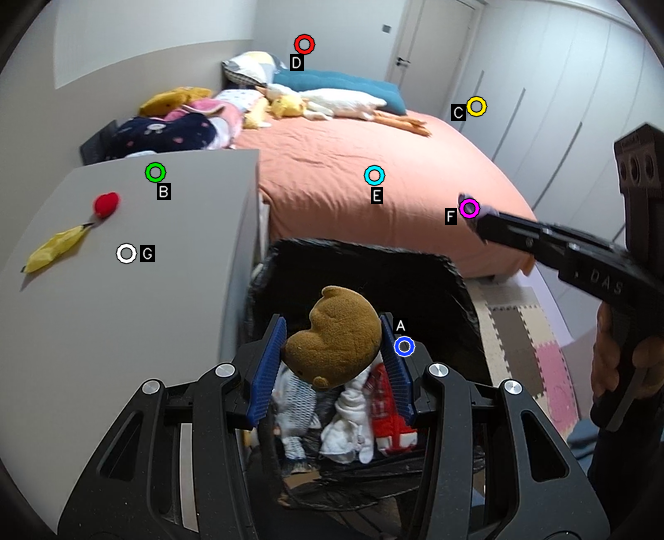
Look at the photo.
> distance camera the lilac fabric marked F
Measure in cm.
roughly 15.2 cm
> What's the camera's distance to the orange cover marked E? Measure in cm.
roughly 101.4 cm
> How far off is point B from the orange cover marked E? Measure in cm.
roughly 85.0 cm
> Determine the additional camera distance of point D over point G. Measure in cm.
roughly 172.7 cm
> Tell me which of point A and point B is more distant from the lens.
point B
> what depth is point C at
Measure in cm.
roughly 215.3 cm
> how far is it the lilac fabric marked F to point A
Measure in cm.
roughly 11.2 cm
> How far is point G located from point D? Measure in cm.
roughly 289.4 cm
